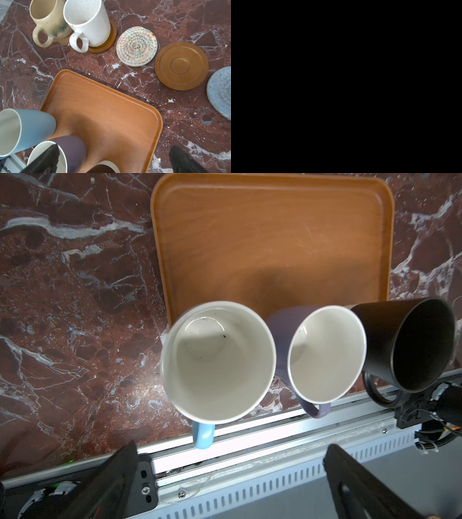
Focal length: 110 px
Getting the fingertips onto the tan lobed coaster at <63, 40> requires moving 0.150 meters left, 0.048 meters up and 0.319 meters forward.
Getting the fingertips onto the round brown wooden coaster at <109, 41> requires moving 0.005 meters left, 0.051 meters up and 0.268 meters forward.
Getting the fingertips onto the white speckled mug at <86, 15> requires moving 0.065 meters left, 0.111 meters up and 0.292 meters forward.
